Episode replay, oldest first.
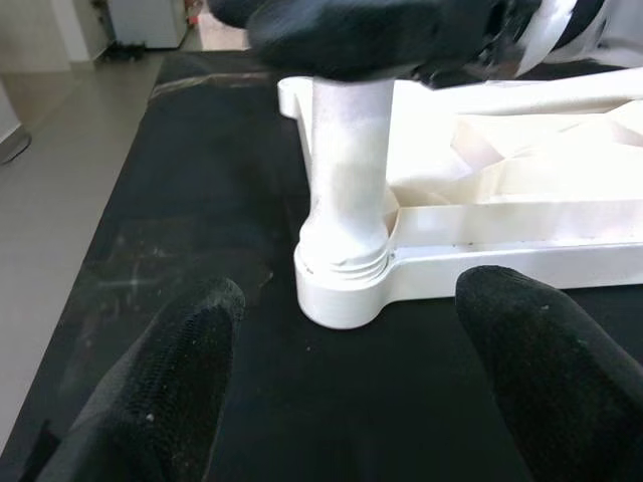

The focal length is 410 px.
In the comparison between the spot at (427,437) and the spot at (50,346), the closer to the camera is the spot at (427,437).
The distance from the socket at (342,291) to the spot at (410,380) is 6.0 cm.
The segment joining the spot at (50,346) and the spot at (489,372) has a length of 24.8 cm.
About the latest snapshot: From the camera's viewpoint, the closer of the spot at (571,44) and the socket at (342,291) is the spot at (571,44).
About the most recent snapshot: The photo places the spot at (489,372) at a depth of 8.8 cm.
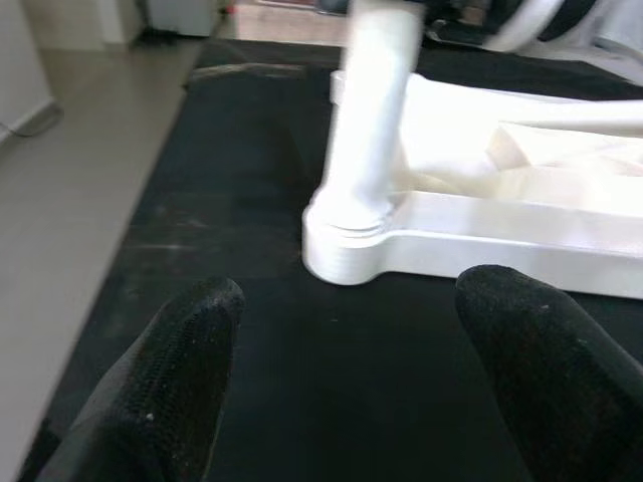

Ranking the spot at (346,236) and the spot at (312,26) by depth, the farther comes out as the spot at (312,26).
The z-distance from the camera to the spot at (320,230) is 26.5 cm.
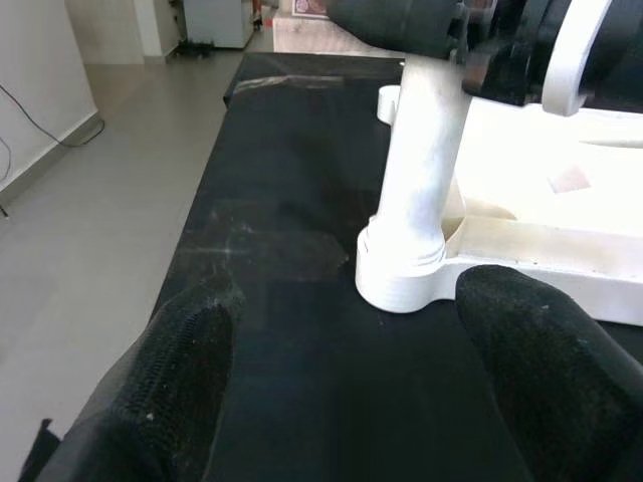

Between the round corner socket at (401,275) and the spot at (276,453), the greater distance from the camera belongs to the round corner socket at (401,275).
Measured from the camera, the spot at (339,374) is 24.0 cm away.
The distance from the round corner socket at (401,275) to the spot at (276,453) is 12.6 cm.
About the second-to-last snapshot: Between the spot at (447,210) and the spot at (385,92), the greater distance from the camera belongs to the spot at (447,210).
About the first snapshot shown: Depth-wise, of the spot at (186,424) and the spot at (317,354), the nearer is the spot at (186,424).
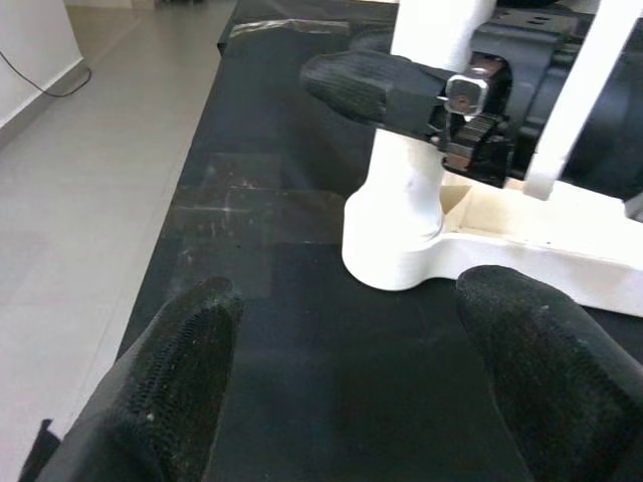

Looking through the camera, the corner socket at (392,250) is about 24.1 cm away.
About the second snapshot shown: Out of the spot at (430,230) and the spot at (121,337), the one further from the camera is the spot at (430,230).
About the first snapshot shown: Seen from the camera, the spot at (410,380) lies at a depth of 22.2 cm.
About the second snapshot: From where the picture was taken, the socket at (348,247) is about 25.7 cm away.
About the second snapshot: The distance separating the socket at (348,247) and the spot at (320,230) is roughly 2.2 cm.
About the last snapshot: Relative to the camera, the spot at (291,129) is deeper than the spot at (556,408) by 31.7 cm.
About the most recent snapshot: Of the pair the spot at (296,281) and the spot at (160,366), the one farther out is the spot at (296,281).
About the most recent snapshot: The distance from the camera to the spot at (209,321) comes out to 8.1 cm.
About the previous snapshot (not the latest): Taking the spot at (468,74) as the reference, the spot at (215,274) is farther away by 13.1 cm.
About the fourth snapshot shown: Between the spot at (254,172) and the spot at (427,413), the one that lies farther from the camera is the spot at (254,172).
